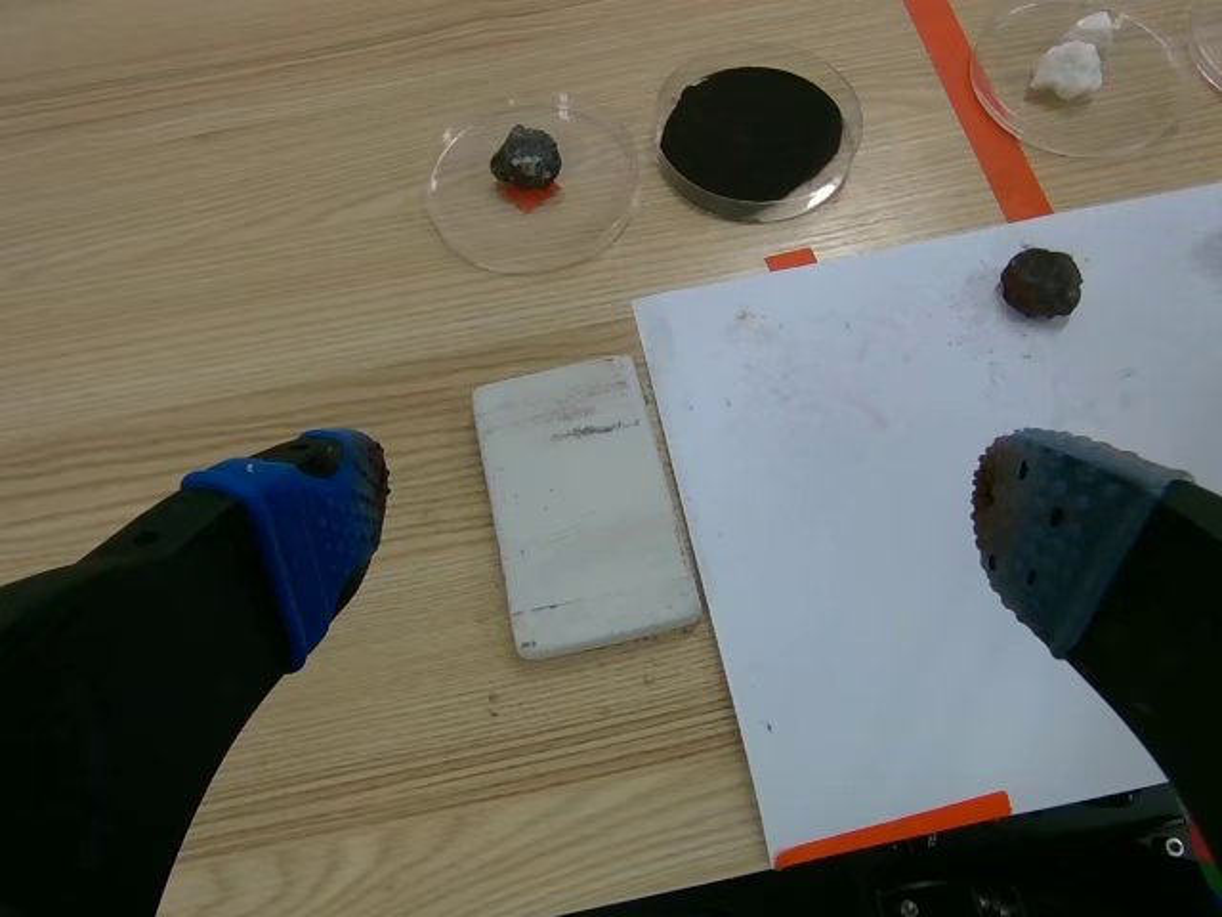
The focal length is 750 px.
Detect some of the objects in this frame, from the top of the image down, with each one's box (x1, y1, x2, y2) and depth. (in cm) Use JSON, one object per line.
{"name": "clear petri dish", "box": [970, 0, 1184, 157], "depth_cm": 32.6}
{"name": "white rock", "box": [1029, 40, 1102, 101], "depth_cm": 31.7}
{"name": "black powder", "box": [661, 67, 844, 203], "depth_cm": 32.5}
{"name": "clear petri dish", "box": [426, 94, 638, 273], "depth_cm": 32.1}
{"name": "dark rock", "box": [491, 124, 561, 189], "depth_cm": 31.2}
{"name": "white paper sheet", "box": [636, 185, 1222, 858], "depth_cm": 28.0}
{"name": "dark rock", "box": [1001, 248, 1083, 317], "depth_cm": 27.9}

